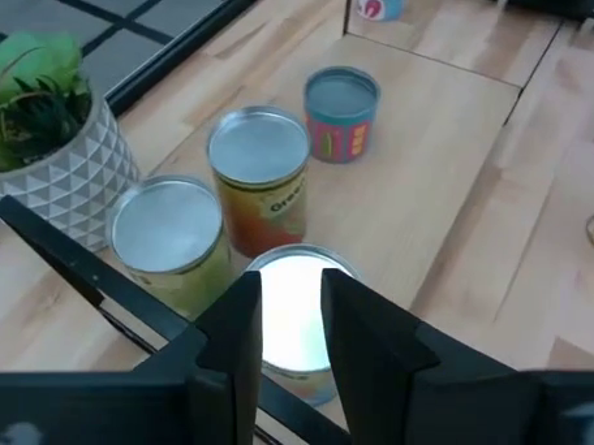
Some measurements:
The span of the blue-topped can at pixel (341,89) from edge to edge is 2 inches.
